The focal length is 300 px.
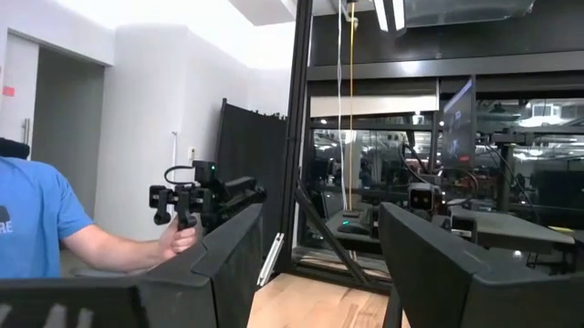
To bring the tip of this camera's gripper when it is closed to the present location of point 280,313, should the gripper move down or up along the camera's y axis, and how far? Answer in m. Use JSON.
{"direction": "down", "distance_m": 0.283}

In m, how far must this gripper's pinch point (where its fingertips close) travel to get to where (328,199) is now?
3.287

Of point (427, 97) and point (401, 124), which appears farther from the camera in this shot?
point (401, 124)

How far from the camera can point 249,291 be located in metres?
0.084

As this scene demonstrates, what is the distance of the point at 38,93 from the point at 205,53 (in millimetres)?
1463

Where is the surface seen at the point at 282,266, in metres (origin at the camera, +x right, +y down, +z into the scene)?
(-0.044, 0.283, 0.815)

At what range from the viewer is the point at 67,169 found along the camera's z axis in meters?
2.665

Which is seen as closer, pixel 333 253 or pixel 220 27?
pixel 333 253

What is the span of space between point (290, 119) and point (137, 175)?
2367mm

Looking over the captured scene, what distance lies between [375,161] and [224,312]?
317.6 centimetres

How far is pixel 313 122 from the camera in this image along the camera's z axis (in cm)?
320.1

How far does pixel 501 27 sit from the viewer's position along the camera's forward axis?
7.770 feet

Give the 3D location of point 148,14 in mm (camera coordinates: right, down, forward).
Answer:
(-1408, -1410, 2741)

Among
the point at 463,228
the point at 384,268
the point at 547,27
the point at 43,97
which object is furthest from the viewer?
the point at 43,97

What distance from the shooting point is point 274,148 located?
3142 millimetres

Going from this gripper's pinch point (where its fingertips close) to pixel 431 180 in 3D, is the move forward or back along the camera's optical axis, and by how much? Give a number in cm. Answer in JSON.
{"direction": "forward", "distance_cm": 49.9}

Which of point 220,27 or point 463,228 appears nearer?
point 463,228

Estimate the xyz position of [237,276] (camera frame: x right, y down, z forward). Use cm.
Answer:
(-1.5, 2.8, 7.2)

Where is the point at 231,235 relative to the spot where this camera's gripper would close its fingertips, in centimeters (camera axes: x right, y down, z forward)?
(-2.8, 0.0, -3.3)

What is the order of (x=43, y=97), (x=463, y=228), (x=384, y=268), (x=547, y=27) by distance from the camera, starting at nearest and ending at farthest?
(x=463, y=228) → (x=384, y=268) → (x=547, y=27) → (x=43, y=97)

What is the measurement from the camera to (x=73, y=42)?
2595 mm

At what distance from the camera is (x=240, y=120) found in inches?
114.12

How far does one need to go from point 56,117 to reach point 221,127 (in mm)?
1459

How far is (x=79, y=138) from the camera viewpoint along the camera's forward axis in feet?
8.954

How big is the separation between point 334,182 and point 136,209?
78.94 inches

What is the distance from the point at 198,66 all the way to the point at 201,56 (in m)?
0.120

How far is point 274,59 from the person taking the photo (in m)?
3.238
